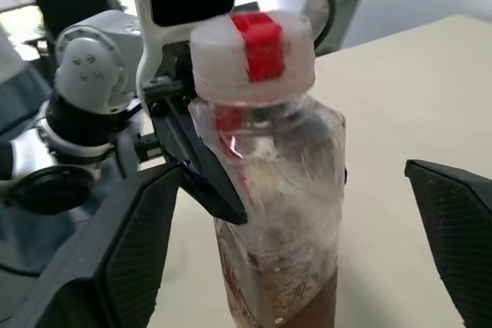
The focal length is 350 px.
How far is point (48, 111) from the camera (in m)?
0.28
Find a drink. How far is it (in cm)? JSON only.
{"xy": [286, 325], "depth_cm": 16.2}
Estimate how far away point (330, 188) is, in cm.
13.1
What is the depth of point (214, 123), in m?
0.11
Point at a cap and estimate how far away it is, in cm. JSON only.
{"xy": [254, 50], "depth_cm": 9.2}
